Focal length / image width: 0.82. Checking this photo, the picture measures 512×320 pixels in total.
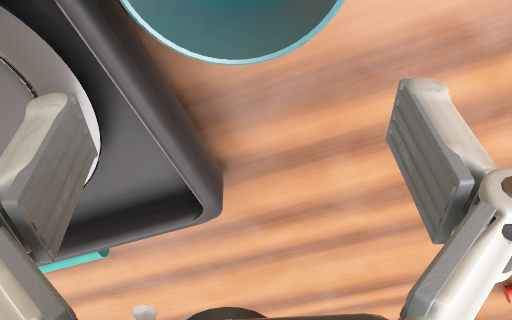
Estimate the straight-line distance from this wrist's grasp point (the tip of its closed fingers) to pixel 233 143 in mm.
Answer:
128

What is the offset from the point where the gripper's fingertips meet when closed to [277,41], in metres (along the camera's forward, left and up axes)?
(0.001, -0.012, 0.024)

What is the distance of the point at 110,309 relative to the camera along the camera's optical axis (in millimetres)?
403

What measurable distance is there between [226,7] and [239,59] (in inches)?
1.52

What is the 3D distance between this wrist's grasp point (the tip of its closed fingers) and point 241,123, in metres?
0.118

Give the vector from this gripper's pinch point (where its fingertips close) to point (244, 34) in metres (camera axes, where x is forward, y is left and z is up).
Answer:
(0.010, -0.001, 0.029)

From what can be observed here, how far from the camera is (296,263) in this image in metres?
0.356

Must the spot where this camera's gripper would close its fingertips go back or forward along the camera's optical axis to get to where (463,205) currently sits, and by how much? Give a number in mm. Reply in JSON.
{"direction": "back", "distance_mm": 35}

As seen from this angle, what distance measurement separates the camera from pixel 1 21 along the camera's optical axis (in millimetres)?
183

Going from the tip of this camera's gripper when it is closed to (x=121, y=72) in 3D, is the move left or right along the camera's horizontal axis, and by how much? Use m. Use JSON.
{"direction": "left", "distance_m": 0.054}

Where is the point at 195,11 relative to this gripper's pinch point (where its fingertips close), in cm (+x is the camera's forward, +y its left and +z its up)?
(1.6, 1.7, 3.9)

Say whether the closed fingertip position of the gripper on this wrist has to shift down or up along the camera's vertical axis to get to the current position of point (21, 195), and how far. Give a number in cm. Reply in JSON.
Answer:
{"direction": "down", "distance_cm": 2.2}

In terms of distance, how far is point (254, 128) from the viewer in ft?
0.839

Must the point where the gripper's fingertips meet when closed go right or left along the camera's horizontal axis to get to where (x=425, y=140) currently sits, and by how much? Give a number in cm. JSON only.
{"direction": "right", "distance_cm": 4.9}

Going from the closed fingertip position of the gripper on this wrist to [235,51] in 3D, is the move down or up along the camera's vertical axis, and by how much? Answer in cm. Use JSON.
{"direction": "up", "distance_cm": 2.1}

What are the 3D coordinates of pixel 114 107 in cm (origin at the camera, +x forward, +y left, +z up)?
(23.3, 7.8, 2.9)

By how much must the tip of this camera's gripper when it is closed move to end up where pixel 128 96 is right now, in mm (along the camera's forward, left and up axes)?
(61, 54, 15)

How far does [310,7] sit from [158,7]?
49 millimetres

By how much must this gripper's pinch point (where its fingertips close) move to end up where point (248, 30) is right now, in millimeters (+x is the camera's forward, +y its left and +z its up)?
(12, -2, 31)

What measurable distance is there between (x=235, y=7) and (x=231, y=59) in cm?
3.9
